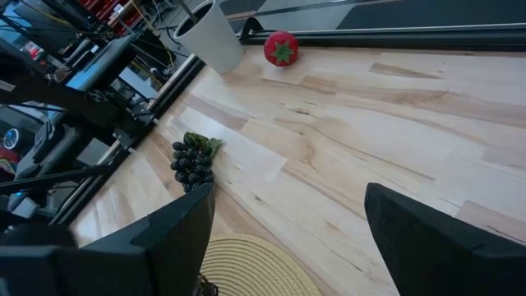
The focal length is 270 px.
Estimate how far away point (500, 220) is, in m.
0.222
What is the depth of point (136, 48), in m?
1.118
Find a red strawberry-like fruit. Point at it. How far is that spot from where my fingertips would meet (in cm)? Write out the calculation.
Where the fingertips would meet: at (292, 196), depth ~ 10.9 cm
Red strawberry-like fruit: at (280, 48), depth ~ 50.0 cm
Ahead = object depth - fingertip depth = 50.0 - 10.9 = 39.1 cm
Right of the fingertips ~ 1.6 cm
Down from the fingertips ~ -21.1 cm
Straight-line distance = sqrt(ahead**2 + right**2 + down**2) = sqrt(39.1**2 + 1.6**2 + (-21.1)**2) = 44.5 cm
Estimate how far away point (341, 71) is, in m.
0.443
